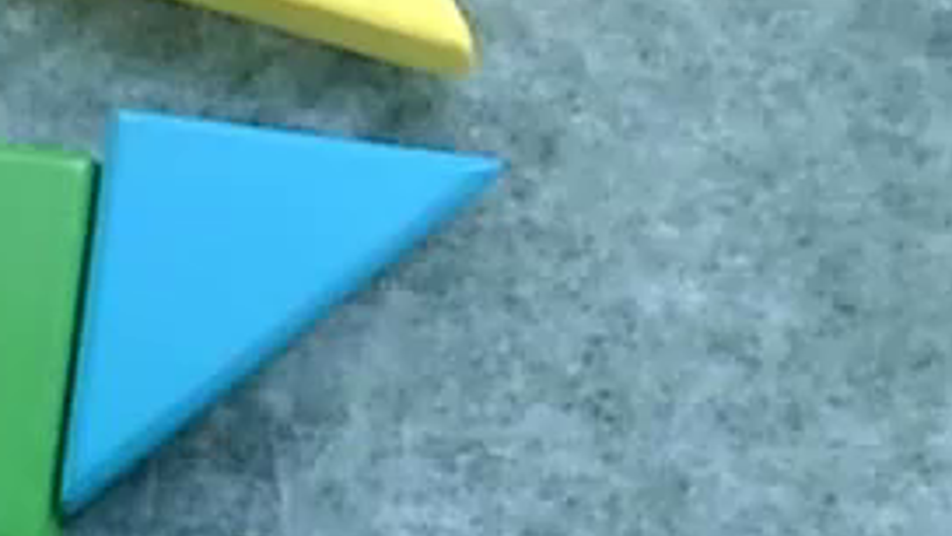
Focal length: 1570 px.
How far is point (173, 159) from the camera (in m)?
0.14
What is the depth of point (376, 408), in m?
0.14
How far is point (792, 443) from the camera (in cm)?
14.5
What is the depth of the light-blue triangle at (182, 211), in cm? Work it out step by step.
Real size ~ 2.5 cm
Opposite edges: (113, 122), (285, 343)
Size in pixels = sqrt((285 - 113)**2 + (343 - 122)**2) = 280 px
Distance from the camera = focal length * real size / size in pixels = 1570 * 2.5 / 280 = 14.0 cm
